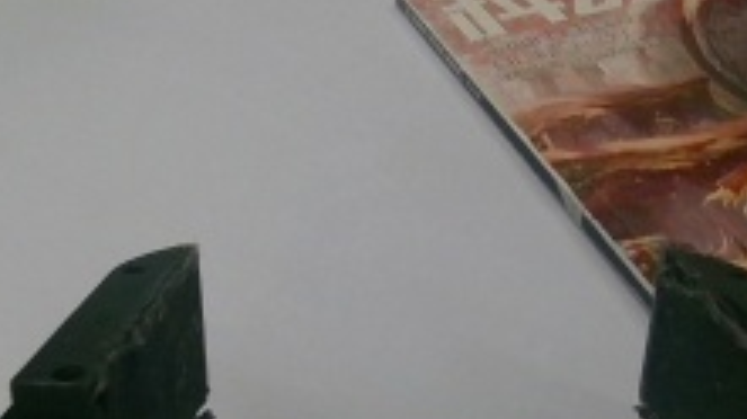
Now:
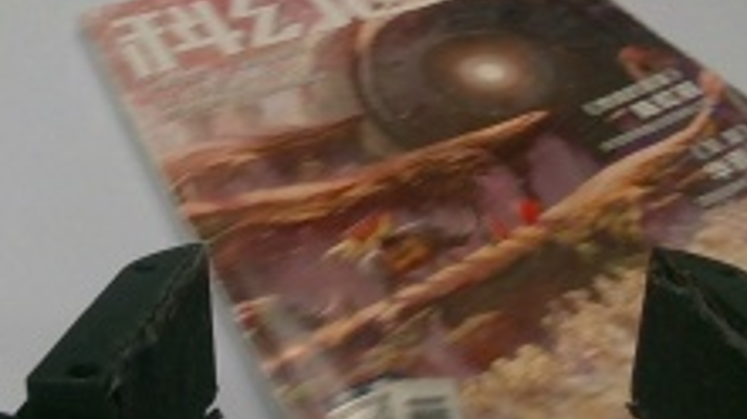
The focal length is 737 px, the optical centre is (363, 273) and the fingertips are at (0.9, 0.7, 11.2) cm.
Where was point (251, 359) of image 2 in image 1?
[640, 295]
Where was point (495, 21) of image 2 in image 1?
out of view
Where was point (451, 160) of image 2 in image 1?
out of view
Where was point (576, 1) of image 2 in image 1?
out of view
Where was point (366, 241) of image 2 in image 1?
[743, 191]
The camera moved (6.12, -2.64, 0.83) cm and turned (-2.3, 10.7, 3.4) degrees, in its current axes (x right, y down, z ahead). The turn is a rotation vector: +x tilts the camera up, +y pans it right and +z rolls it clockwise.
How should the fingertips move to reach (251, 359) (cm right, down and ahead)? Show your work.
Same point in image 1: (640, 295)
Lens distortion: small
With the camera's turn undone = (640, 295) rotated by (2.3, -10.7, -3.4) degrees = (492, 253)
Shift in x = 492 - 251 = 241 px
Pixels from centre = 492 - 363 = 129 px
Depth = (focal length * move right - pixels from centre * move ahead) / shift = (737 * 6.12 - 129 * 0.83) / 241 = (4510.44 - 107.07) / 241 = 4403.37 / 241 = 18.3 cm
Right of the camera = (x - centre x) * depth / focal length = (251 - 363) * 18.3 / 737 = -2.8 cm
Down from the camera = (y - centre y) * depth / focal length = (359 - 273) * 18.3 / 737 = 2.1 cm
From the fingertips = (right, down, depth) - fingertips = (-2.8, 2.1, 18.3) - (0.9, 0.7, 11.2) = (-3.7, 1.4, 7.1) cm
Between the fingers? no
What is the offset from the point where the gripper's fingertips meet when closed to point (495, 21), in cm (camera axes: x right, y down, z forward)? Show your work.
Same point in image 1: out of view, so can't triangulate
Depth: about 27.6 cm
Right of the camera = (x - centre x) * depth / focal length = (495 - 363) * 27.6 / 737 = 4.9 cm
Down from the camera = (y - centre y) * depth / focal length = (21 - 273) * 27.6 / 737 = -9.4 cm
From the fingertips = (right, down, depth) - fingertips = (4.9, -9.4, 27.6) - (0.9, 0.7, 11.2) = (4.0, -10.1, 16.4) cm
Between the fingers? no
